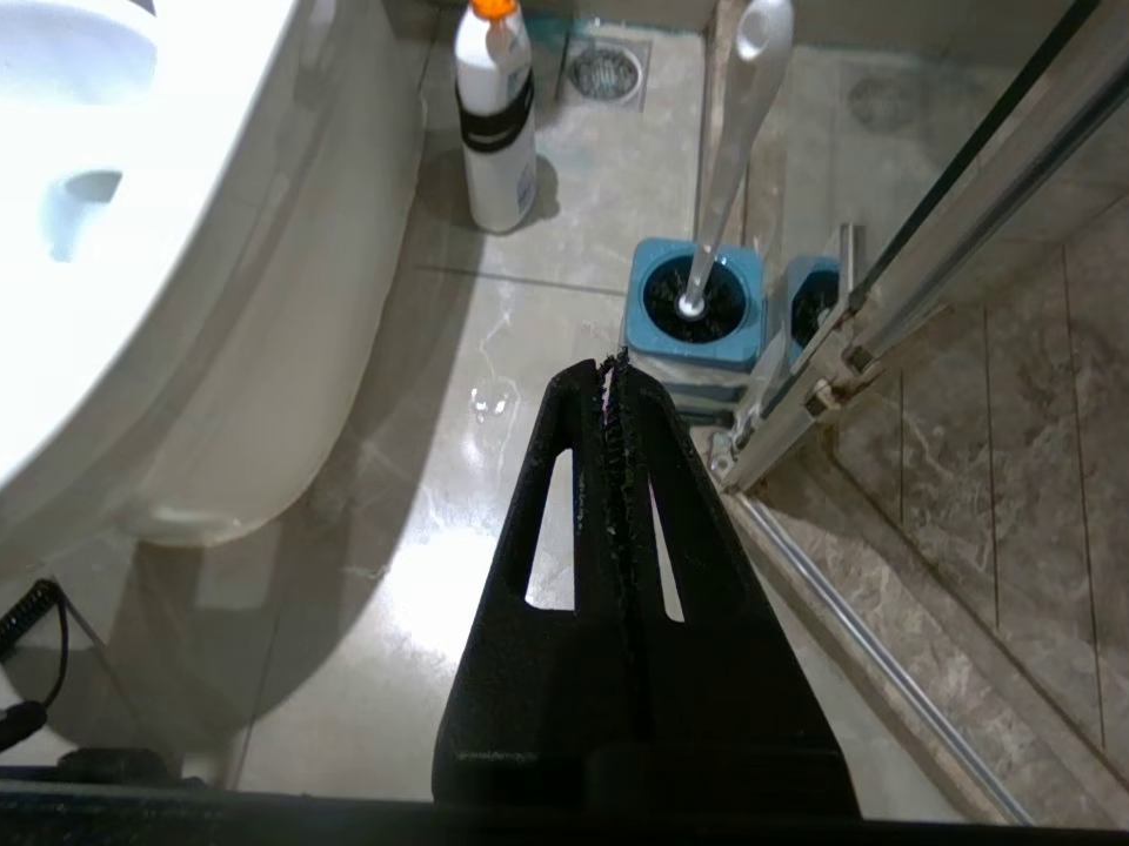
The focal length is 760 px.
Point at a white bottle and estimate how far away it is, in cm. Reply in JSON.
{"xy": [495, 80], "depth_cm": 61.1}
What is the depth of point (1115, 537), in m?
0.660
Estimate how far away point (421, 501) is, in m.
0.711
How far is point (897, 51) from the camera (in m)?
0.843
